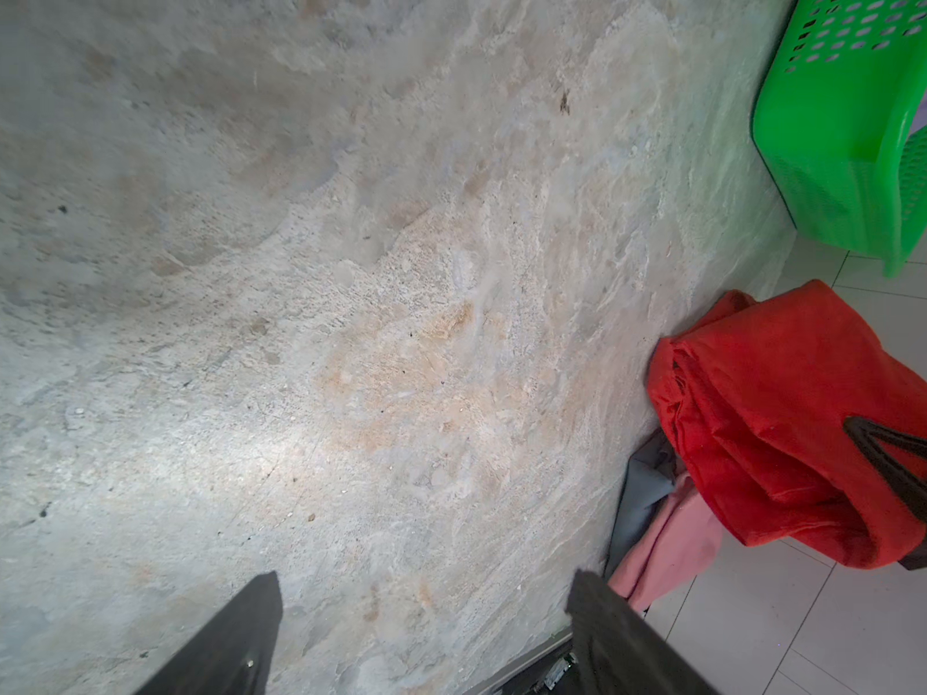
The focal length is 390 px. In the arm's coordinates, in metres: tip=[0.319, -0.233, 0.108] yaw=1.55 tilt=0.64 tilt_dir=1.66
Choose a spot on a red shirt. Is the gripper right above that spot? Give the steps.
Red shirt: pixel (779, 421)
Spot straight below the gripper: (289, 417)
Gap right in the picture ~ 0.360 m
Gap up in the picture ~ -0.082 m
Picture right, in the arm's axes = (cos(yaw), sin(yaw)) = (cos(1.55), sin(1.55)) = (0.021, 1.000)
Picture up, in the arm's axes = (-sin(yaw), cos(yaw)) = (-1.000, 0.021)
Move = gap right * picture right + gap up * picture up = 0.360 * (0.021, 1.000) + (-0.082) * (-1.000, 0.021) = (0.090, 0.358) m
Target = tip + move = (0.319, -0.233) + (0.090, 0.358) = (0.409, 0.125) m
Length of the move = sqrt(0.090**2 + 0.358**2) = 0.369 m
Lined up (within 0.02 m)? 0.369 >= 0.02, so no
